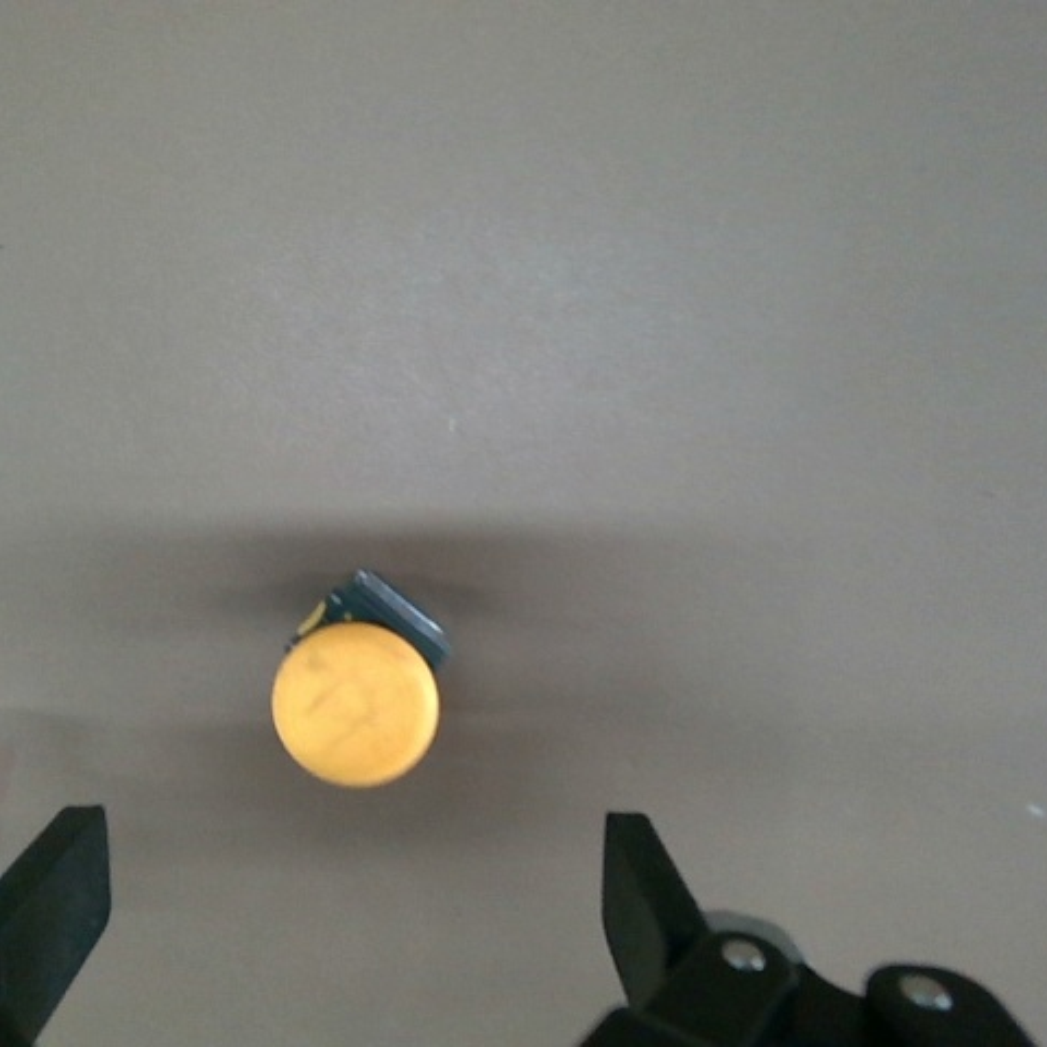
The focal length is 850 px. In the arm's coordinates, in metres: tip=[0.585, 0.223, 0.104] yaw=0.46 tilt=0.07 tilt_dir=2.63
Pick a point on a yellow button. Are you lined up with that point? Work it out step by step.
Yellow button: pixel (354, 703)
Going straight down, the gripper lands at: (377, 773)
Error right in the image ~ -0.005 m
Error up in the image ~ 0.017 m
Image right, in the arm's axes = (cos(yaw), sin(yaw)) = (cos(0.46), sin(0.46)) = (0.896, 0.444)
Image up, in the arm's axes = (-sin(yaw), cos(yaw)) = (-0.444, 0.896)
Move = error right * image right + error up * image up = -0.005 * (0.896, 0.444) + 0.017 * (-0.444, 0.896) = (-0.012, 0.013) m
Target = tip + move = (0.585, 0.223) + (-0.012, 0.013) = (0.573, 0.236) m
Distance to move = sqrt((-0.012)**2 + 0.013**2) = 0.018 m
Lined up (within 0.02 m)? 0.018 < 0.02, so yes
